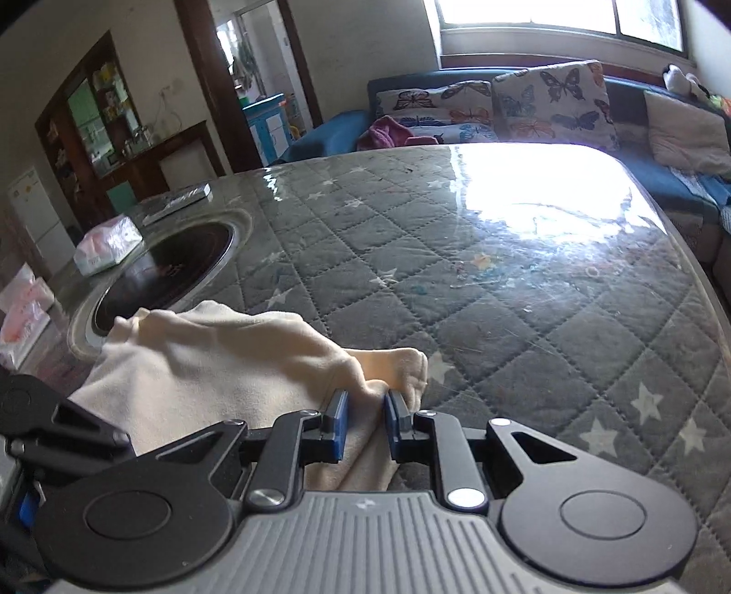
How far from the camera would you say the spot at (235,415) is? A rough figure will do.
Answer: 153 millimetres.
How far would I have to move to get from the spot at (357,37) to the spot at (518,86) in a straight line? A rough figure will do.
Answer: 936 millimetres.
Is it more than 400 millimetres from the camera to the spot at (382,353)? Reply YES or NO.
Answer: NO.
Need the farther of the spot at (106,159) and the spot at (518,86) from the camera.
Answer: The spot at (106,159).
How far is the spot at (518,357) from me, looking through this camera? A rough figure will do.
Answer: 177 millimetres.
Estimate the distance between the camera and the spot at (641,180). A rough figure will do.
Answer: 923 millimetres.
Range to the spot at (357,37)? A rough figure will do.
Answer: 1430 millimetres.
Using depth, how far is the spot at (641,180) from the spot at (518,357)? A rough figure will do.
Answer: 1377 millimetres.
